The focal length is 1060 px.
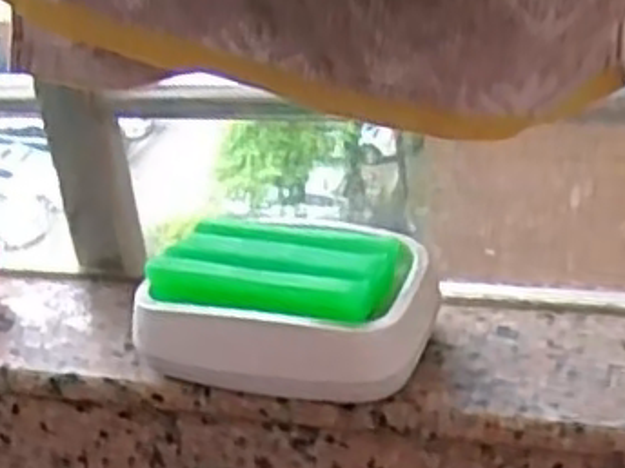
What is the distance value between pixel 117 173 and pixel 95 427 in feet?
0.45

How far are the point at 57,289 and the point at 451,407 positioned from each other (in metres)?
0.24

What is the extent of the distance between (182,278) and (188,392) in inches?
2.36

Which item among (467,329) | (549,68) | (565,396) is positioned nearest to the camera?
(549,68)

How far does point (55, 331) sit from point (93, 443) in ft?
0.20

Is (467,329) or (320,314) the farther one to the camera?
(467,329)

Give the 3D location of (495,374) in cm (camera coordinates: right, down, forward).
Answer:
(8.3, 6.4, 48.1)

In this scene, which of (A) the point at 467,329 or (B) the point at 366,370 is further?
(A) the point at 467,329

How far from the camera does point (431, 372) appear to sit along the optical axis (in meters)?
0.48

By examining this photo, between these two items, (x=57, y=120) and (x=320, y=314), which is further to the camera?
(x=57, y=120)

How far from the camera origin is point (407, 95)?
1.409 ft

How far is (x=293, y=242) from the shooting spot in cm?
49.6

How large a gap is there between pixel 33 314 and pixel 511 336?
25.1 cm

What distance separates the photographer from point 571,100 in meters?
0.45

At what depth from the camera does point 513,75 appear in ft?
1.38

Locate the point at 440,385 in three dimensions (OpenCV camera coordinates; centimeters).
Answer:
(5.7, 6.8, 47.6)

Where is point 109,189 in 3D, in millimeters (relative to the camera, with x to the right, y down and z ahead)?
(-109, -24, 570)

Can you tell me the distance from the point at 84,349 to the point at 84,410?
31 millimetres

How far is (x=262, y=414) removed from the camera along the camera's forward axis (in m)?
0.49

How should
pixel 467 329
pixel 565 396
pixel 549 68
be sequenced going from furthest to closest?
pixel 467 329 → pixel 565 396 → pixel 549 68

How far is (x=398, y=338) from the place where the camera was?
455 mm

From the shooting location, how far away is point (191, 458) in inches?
20.58

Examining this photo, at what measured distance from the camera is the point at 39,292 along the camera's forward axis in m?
0.58
